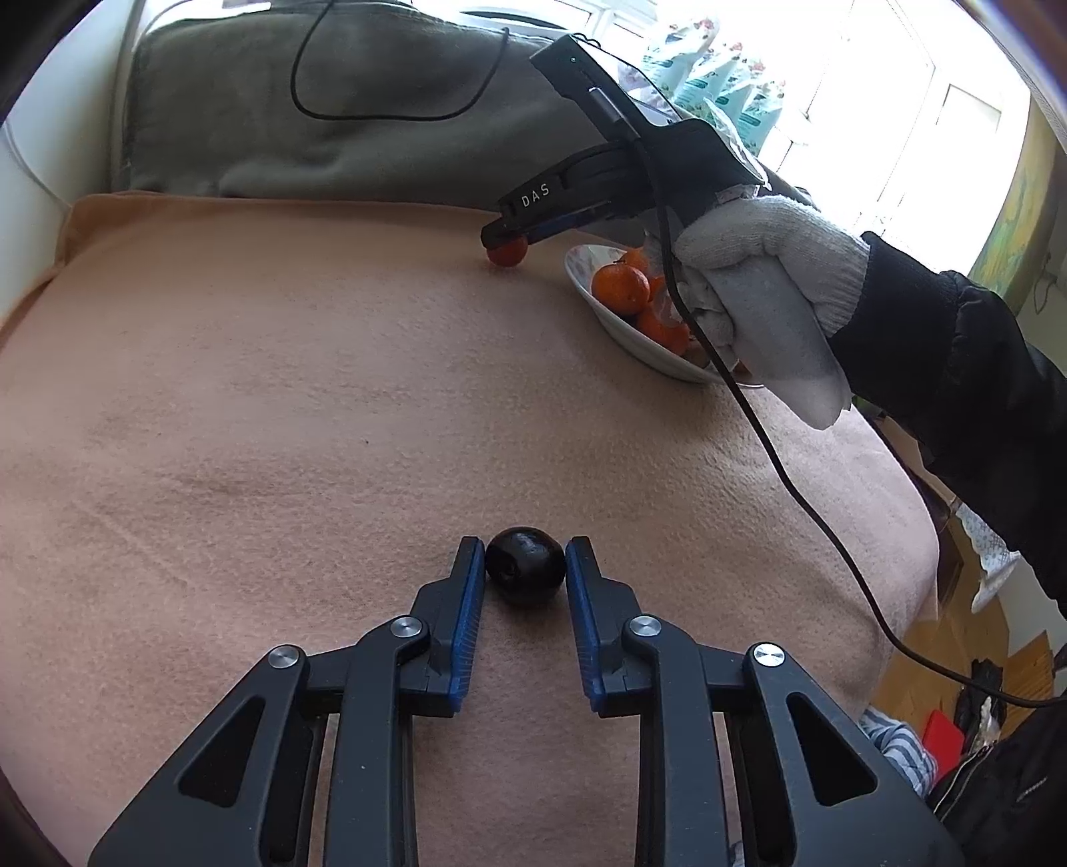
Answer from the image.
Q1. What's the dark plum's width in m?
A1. Approximately 0.024 metres.

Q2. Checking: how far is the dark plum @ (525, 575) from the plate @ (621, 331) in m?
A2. Approximately 0.169 metres.

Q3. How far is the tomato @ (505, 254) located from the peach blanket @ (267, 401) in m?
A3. Approximately 0.196 metres.

